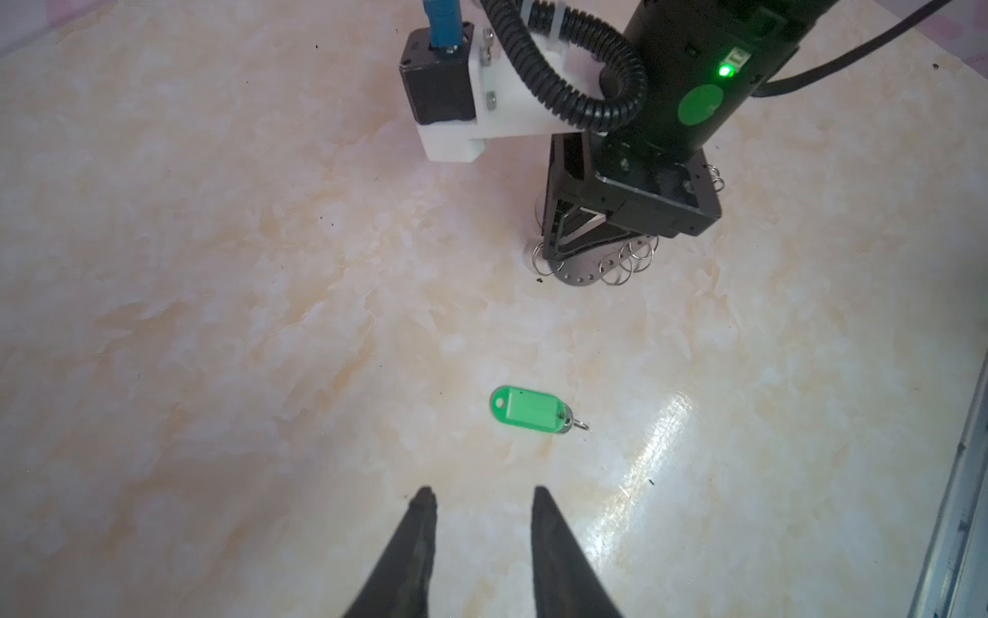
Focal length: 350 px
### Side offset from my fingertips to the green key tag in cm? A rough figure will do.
3 cm right

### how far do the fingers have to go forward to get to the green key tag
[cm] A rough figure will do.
11 cm

